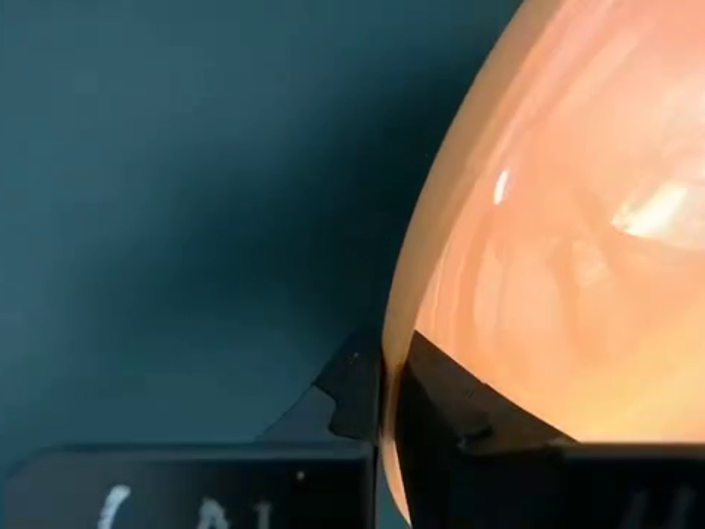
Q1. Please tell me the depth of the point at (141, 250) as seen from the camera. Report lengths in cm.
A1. Roughly 15.1 cm.

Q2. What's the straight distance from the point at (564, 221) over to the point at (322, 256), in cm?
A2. Roughly 8.0 cm.

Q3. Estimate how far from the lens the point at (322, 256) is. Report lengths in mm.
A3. Roughly 170 mm.

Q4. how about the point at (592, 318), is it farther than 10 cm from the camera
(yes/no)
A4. Yes.

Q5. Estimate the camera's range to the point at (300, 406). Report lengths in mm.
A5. Roughly 68 mm.

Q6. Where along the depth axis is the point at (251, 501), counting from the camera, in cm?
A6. Roughly 3.4 cm.

